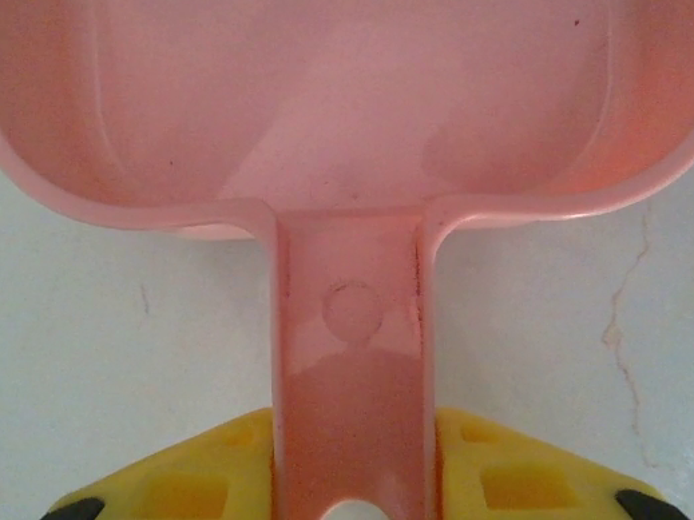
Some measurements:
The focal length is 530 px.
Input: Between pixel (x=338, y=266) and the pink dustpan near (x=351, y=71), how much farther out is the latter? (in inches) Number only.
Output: 1.5
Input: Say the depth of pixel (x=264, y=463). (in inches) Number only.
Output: 3.0
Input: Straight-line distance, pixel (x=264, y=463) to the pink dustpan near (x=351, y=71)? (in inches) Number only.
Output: 3.4
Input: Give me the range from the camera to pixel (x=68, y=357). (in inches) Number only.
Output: 5.4
